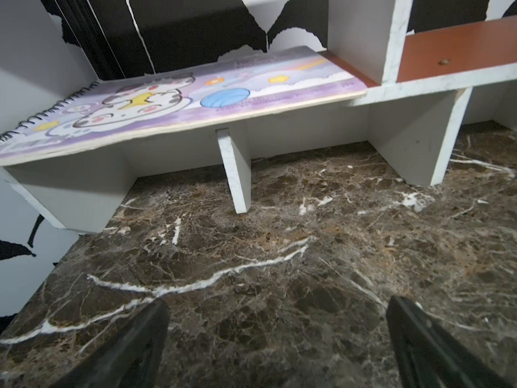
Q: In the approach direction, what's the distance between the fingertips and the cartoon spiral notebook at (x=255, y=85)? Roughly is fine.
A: 13 cm
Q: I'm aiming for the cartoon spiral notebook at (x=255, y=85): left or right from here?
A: left
